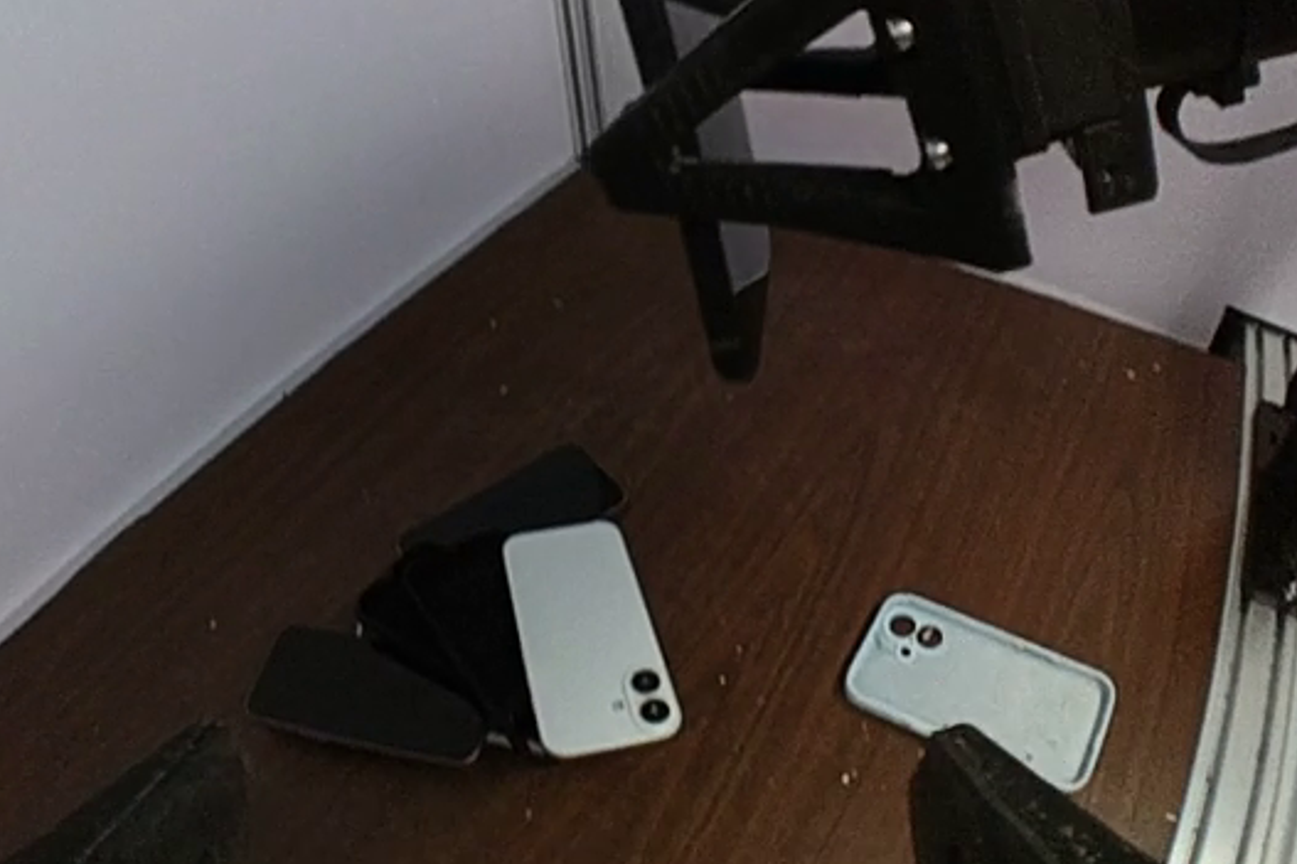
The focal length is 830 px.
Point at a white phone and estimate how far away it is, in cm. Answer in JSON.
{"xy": [604, 692], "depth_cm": 39.1}
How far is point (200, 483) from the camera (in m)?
0.600
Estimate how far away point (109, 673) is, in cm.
47.2
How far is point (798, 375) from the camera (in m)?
0.615
